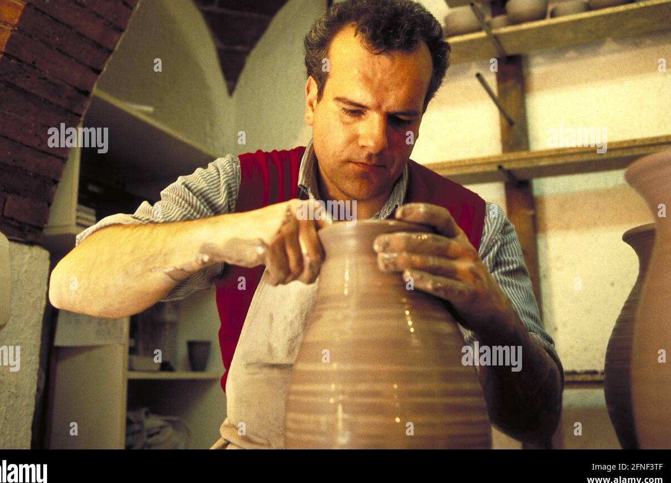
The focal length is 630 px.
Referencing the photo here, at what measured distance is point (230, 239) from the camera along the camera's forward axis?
0.84 m

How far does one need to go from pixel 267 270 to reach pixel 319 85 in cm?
73

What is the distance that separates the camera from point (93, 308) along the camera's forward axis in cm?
113

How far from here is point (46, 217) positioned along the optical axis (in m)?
2.14

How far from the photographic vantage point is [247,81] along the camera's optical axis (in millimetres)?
3639

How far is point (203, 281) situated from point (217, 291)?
8 cm

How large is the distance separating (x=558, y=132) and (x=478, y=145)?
1.17 ft

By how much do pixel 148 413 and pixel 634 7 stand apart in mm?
2595

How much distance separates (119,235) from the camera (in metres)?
1.09

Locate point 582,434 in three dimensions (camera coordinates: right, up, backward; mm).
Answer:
(1044, -818, -2693)

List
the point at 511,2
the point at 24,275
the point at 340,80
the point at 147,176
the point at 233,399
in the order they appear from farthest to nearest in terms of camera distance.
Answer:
the point at 147,176 → the point at 511,2 → the point at 24,275 → the point at 340,80 → the point at 233,399

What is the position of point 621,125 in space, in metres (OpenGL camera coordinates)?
(1.25, 0.50, -2.76)

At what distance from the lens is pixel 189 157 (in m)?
3.03

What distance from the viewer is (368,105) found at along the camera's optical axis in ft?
4.09

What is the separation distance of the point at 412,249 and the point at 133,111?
212 cm

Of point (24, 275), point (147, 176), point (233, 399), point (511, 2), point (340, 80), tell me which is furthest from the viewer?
point (147, 176)

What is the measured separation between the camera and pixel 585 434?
8.76 ft

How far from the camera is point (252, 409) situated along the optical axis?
1.03 meters

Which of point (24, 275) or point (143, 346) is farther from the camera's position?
point (143, 346)

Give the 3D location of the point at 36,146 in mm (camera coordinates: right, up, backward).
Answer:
(-988, 313, -2068)

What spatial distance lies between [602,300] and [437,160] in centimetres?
98

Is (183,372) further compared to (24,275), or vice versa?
(183,372)

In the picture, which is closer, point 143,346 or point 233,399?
point 233,399
